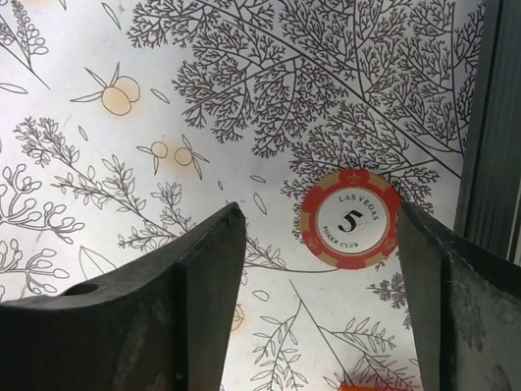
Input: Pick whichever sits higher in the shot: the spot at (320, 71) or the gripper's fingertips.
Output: the spot at (320, 71)
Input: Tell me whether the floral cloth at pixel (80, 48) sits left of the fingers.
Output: yep
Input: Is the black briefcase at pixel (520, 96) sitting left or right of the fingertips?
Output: right
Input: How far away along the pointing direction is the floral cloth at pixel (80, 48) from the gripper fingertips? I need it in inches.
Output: approx. 1.6 inches
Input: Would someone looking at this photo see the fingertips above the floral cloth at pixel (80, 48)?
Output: nope
